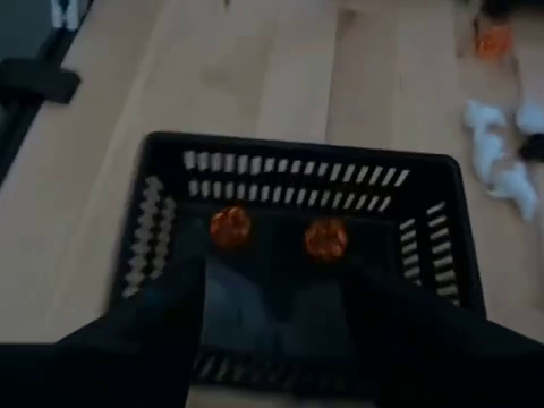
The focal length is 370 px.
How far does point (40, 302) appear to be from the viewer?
0.636 ft

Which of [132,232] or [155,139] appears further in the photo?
[155,139]

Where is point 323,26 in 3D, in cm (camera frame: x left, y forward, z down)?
(-4.1, 30.3, -14.3)

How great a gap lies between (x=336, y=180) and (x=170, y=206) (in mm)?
97

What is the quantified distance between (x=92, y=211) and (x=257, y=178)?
0.105 m

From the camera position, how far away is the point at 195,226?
0.220 meters

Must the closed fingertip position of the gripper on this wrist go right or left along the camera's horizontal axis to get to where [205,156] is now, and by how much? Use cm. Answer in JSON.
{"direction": "left", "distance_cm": 3.6}

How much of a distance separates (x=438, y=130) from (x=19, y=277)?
0.286 meters

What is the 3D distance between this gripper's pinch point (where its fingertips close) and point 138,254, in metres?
0.087

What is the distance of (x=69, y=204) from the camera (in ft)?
0.719

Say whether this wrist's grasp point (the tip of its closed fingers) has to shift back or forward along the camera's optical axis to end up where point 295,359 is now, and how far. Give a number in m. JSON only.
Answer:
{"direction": "forward", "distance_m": 0.070}

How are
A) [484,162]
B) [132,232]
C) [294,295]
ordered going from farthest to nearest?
1. [484,162]
2. [294,295]
3. [132,232]

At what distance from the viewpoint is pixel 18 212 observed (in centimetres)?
21.4

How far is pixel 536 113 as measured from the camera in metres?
0.282

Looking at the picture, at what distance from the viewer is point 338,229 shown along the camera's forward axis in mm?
222

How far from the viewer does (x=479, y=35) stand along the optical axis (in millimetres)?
310

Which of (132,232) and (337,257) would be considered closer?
(132,232)

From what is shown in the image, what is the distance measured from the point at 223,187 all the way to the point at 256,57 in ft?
0.406

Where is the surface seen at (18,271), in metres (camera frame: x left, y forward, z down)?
(0.146, 0.199, 0.039)

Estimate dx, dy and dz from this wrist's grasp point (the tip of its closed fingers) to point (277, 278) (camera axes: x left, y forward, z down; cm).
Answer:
(-0.3, 10.3, 2.3)

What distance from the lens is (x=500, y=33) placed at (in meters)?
0.312

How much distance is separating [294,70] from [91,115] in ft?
0.496

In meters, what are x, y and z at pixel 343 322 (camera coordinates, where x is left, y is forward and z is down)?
(-0.039, 0.206, 0.065)

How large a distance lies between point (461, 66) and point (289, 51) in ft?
0.437

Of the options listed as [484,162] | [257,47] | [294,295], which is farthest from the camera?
[257,47]

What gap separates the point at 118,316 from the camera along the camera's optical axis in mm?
65

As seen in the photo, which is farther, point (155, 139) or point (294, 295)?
point (294, 295)
